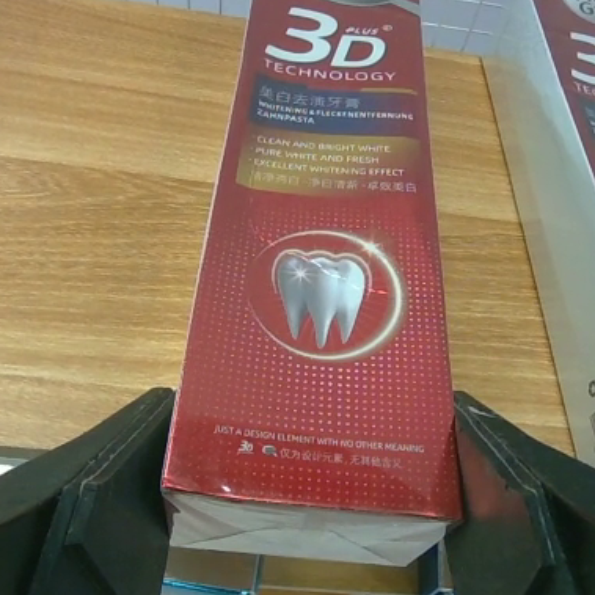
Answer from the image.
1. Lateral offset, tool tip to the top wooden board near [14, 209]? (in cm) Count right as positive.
-8.6
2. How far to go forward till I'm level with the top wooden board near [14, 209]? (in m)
0.063
